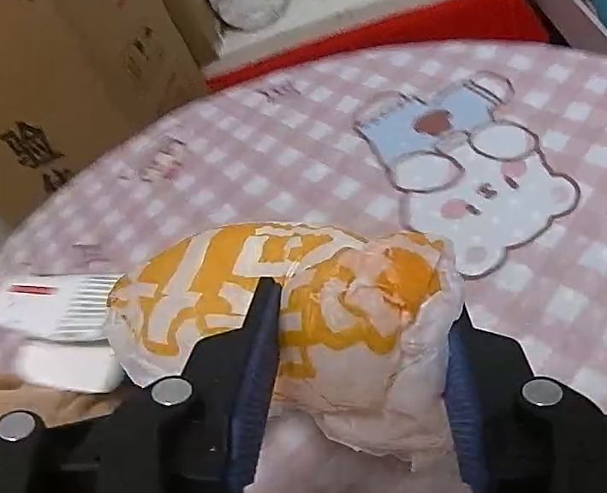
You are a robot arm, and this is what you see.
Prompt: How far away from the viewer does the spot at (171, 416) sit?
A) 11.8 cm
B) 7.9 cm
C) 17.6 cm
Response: B

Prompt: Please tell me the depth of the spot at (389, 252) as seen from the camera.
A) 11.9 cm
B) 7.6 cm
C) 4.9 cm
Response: A

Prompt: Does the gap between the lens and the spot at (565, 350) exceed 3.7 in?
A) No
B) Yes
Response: B

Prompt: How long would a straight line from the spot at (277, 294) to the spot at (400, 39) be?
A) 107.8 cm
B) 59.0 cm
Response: A

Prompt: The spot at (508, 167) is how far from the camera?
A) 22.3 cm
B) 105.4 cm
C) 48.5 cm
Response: A

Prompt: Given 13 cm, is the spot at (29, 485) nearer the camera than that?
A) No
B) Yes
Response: B

